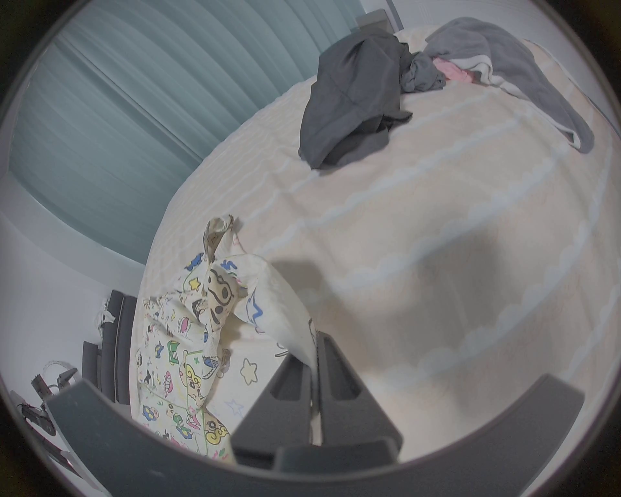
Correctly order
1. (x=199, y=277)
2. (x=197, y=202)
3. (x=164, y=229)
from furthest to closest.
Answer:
1. (x=164, y=229)
2. (x=197, y=202)
3. (x=199, y=277)

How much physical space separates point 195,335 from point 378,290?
8.07 inches

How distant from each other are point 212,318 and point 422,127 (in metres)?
0.324

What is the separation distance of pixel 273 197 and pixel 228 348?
0.668ft

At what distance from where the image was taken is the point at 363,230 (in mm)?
146

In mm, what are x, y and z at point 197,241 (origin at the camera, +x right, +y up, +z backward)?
(-260, 16, -339)

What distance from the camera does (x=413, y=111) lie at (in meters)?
0.180

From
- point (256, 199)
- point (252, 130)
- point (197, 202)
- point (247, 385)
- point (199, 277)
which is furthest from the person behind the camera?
point (252, 130)

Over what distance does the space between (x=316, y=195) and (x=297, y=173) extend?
0.232ft

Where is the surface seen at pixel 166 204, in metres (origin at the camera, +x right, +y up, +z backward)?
(-1.349, 0.416, -1.235)

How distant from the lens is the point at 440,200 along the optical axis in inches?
4.74

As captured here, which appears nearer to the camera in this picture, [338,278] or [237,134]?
[338,278]

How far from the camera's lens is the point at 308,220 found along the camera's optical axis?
18.4cm

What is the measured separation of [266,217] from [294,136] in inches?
8.36

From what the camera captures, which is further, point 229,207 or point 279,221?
point 229,207

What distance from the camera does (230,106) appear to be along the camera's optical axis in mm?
876

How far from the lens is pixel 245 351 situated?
0.139 metres

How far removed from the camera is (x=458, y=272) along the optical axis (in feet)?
0.309

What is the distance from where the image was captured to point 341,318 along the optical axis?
12.4 cm

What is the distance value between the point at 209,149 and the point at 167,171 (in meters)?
0.413

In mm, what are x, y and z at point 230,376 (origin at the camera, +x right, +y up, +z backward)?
(-81, -129, -133)

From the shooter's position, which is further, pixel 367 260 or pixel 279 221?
pixel 279 221

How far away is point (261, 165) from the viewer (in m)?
0.324
